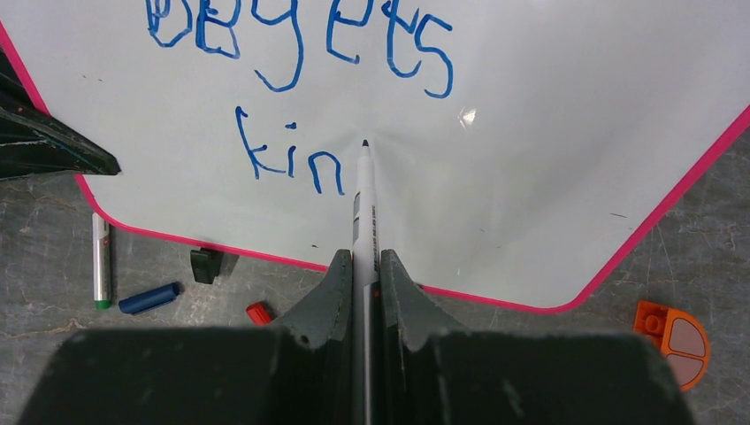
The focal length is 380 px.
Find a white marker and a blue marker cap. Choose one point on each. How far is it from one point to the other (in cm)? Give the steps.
White marker: pixel (103, 298), depth ≈ 28.6 cm
Blue marker cap: pixel (157, 297), depth ≈ 28.8 cm
Difference in the image plane ≈ 4.1 cm
Depth difference = 28.8 − 28.6 = 0.2 cm
Total distance = √(difference in the image plane² + depth difference²) = √(4.1² + 0.2²) = 4.1 cm
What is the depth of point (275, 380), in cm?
3.0
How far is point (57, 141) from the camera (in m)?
0.218
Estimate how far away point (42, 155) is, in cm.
22.4
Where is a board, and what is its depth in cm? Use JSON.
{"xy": [545, 112], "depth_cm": 17.5}
